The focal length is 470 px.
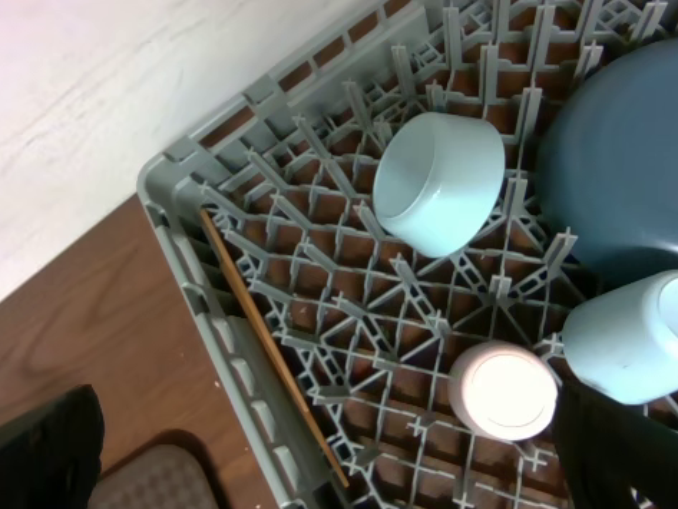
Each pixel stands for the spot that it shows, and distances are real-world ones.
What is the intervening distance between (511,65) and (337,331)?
0.993 ft

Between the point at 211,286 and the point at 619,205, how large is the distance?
1.090ft

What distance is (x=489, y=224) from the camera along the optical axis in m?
0.418

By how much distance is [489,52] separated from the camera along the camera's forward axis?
0.383m

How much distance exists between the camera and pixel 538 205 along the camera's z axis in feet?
1.360

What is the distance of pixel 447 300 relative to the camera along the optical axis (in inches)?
16.12

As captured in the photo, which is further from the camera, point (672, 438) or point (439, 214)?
point (439, 214)

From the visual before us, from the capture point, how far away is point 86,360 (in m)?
0.518

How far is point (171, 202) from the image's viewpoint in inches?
18.20

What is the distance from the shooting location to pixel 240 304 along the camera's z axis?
1.502 feet

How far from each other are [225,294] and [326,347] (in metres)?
0.110

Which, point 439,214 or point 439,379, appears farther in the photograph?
point 439,379

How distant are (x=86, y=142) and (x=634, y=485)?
0.523 meters

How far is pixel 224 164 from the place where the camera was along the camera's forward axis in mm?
485

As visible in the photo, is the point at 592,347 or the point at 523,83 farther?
the point at 523,83

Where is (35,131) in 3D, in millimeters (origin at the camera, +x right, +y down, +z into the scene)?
(-290, -118, 427)

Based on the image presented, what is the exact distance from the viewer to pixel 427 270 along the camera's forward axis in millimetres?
421

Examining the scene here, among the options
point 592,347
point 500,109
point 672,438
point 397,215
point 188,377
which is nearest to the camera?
point 672,438

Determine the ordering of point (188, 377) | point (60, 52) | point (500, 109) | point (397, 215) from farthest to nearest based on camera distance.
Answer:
point (188, 377)
point (500, 109)
point (60, 52)
point (397, 215)

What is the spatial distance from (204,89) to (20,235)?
0.886 ft

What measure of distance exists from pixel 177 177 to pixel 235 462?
0.286 metres

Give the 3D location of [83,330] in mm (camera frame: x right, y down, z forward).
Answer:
(-300, 89, 531)

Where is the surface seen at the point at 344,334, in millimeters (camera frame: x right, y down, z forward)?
(5, 74, 431)
